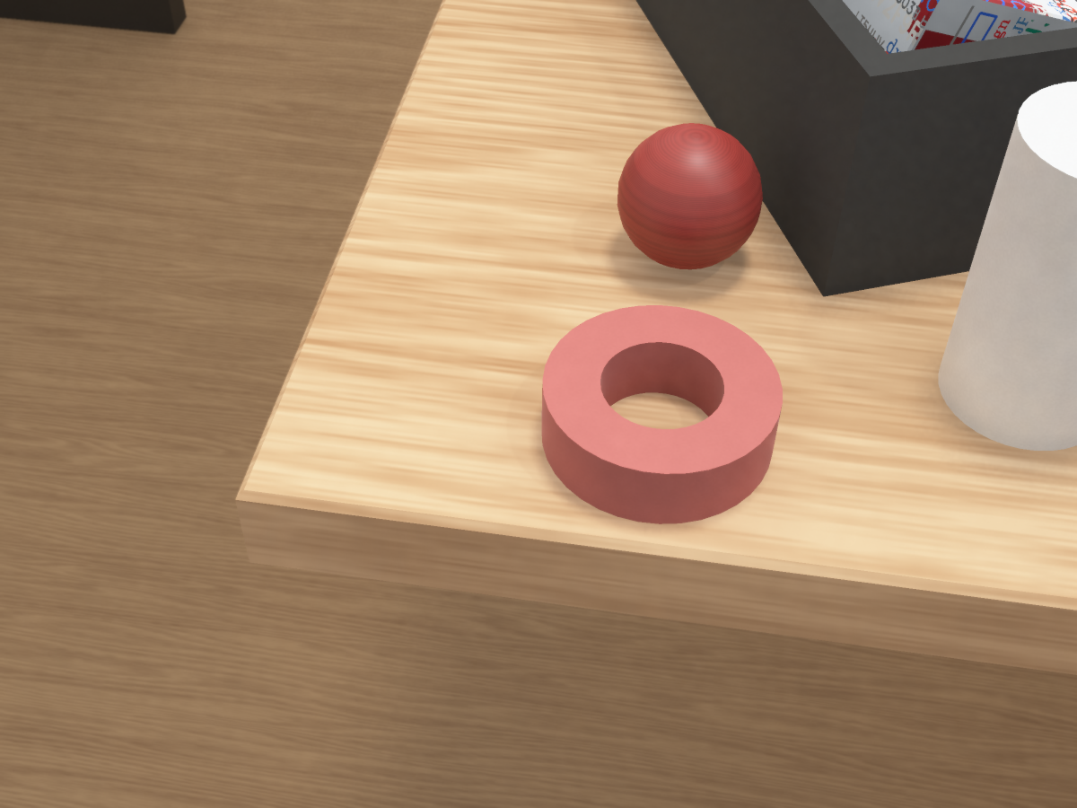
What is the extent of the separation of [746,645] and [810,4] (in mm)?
773

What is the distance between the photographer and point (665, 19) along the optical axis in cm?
49.5

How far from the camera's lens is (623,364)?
361 millimetres

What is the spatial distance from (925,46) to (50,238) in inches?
47.37

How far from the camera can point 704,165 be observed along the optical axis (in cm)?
38.0

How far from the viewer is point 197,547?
1.14 meters

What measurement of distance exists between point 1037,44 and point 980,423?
10.2 cm

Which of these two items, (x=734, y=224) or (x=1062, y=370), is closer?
(x=1062, y=370)

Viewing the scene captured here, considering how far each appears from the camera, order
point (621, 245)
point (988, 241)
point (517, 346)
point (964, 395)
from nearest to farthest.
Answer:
point (988, 241), point (964, 395), point (517, 346), point (621, 245)

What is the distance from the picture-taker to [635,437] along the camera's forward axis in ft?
1.10

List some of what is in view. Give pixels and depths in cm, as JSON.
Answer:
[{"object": "ball", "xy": [689, 196], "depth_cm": 38.0}]

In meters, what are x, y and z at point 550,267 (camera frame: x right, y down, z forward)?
(0.004, -0.041, 0.411)

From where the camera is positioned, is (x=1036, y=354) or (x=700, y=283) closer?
(x=1036, y=354)

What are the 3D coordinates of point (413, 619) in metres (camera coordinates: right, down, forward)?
(-0.101, 0.175, 1.094)

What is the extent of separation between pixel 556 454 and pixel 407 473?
0.128 ft

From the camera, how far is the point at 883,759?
101.0cm

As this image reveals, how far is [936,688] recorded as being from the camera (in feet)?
3.46

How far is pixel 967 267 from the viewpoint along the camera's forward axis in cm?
41.0
